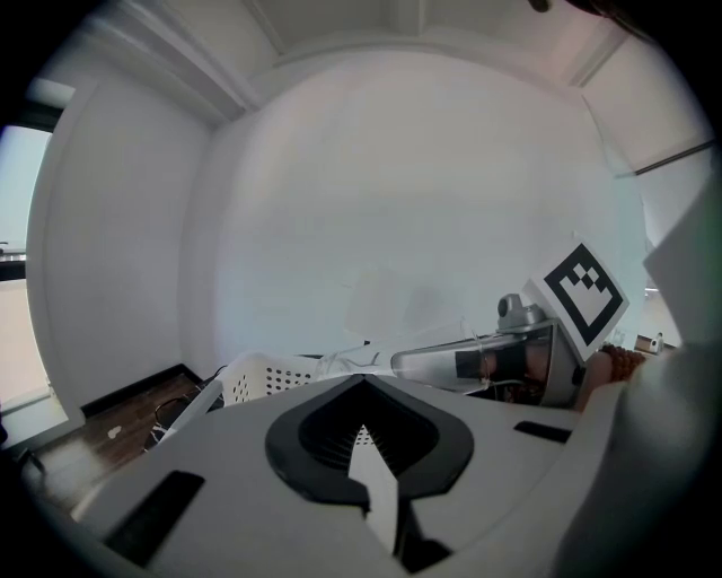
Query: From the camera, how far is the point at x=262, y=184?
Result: roughly 0.693 metres
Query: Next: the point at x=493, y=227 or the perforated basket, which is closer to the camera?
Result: the perforated basket
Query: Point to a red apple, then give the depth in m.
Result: red apple not visible
